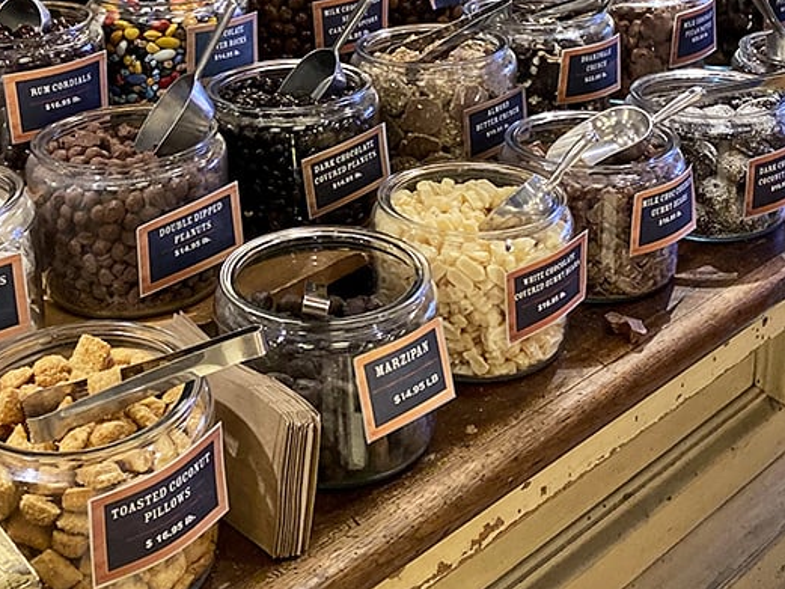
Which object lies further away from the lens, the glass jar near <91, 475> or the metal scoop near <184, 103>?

the metal scoop

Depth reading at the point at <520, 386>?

164 cm

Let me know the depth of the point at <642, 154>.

176 cm

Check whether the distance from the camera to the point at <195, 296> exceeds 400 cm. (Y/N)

N

